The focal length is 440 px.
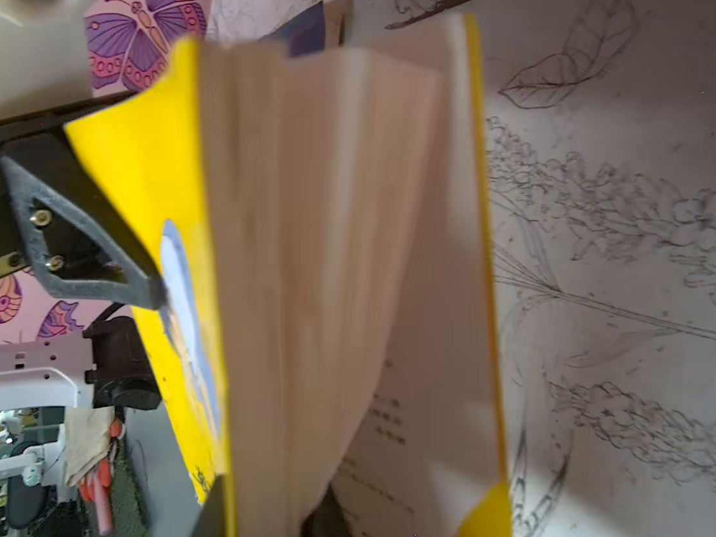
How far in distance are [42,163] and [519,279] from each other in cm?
23.6

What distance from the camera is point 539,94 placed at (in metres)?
0.256

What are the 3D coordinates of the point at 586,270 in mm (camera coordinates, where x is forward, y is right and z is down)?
(239, 105, 0)

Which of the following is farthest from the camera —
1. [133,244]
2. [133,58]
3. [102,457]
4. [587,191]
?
[102,457]

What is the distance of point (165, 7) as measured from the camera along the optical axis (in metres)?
0.612

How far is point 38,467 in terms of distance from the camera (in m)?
1.137

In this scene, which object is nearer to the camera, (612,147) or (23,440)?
(612,147)

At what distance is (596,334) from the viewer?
0.235 m

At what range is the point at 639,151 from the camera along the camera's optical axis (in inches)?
8.85

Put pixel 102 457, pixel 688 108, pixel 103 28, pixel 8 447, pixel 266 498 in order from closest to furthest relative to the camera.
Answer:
pixel 266 498
pixel 688 108
pixel 103 28
pixel 102 457
pixel 8 447

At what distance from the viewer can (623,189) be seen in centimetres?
22.9

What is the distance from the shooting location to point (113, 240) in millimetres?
133

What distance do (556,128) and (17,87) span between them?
25.4 centimetres

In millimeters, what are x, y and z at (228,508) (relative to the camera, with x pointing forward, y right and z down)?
(73, -22, 38)

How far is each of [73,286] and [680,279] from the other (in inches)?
9.85

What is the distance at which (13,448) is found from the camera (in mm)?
1091

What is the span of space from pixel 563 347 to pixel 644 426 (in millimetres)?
41

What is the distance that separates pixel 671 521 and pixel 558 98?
0.603 feet

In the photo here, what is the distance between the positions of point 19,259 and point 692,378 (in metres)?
0.287

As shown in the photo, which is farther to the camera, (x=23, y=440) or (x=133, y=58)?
(x=23, y=440)

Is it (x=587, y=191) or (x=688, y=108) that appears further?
(x=587, y=191)

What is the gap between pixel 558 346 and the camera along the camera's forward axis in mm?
247

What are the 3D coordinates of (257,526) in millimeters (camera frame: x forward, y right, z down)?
(74, -18, 41)
